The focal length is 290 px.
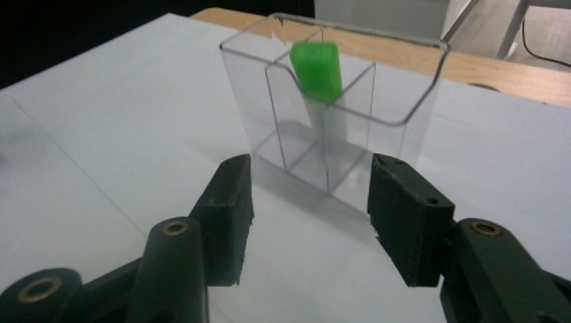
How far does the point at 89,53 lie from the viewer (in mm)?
463

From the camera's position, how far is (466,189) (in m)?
0.21

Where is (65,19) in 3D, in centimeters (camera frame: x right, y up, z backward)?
(-61.7, 40.3, -81.7)

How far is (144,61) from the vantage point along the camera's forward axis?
1.375 feet

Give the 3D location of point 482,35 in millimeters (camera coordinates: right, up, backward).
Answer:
(1051, 671, -1534)

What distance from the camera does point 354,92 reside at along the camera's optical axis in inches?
7.29

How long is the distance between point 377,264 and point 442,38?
1591 mm

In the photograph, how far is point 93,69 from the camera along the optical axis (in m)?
0.42

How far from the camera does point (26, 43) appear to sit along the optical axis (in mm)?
765

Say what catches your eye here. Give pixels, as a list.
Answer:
- clear box [406,101]

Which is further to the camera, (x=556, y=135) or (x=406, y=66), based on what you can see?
(x=556, y=135)

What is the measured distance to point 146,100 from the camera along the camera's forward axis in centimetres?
35.1

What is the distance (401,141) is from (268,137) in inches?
4.18

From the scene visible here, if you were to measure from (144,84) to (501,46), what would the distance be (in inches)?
59.51

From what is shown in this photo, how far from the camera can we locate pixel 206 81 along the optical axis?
14.21 inches

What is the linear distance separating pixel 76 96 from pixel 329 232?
1.223 ft

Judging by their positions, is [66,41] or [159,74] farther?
[66,41]

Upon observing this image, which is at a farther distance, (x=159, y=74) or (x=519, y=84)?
(x=159, y=74)
